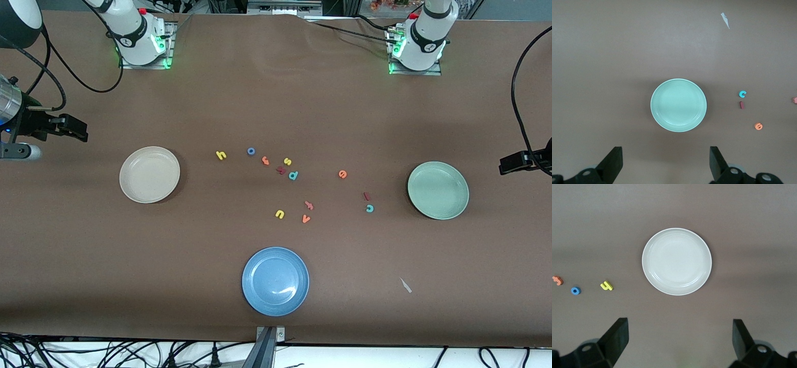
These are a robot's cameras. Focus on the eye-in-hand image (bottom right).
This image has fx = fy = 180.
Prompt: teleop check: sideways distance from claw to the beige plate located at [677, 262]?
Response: left: 3.5 cm

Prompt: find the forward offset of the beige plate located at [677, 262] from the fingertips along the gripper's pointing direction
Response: 36.8 cm

